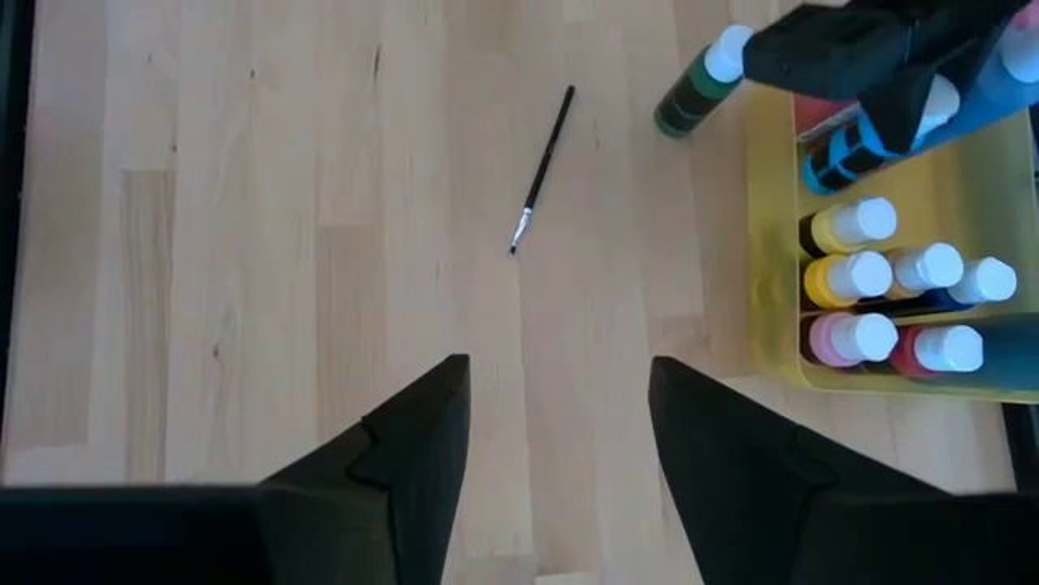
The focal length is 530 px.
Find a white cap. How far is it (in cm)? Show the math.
Pixel: (947, 346)
Edges: (948, 327), (948, 371)
Apparent size = 371 - 327 = 44 px
True size ≈ 2.6 cm
Distance = focal length × true size / apparent size = 530 × 2.6 / 44 = 31.3 cm
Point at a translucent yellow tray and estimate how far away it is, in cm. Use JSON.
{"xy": [961, 189], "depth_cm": 43.1}
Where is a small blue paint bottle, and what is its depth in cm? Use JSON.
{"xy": [853, 153], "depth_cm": 35.2}
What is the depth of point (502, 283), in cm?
37.9
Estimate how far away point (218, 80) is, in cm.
37.4
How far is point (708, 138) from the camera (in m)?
0.416
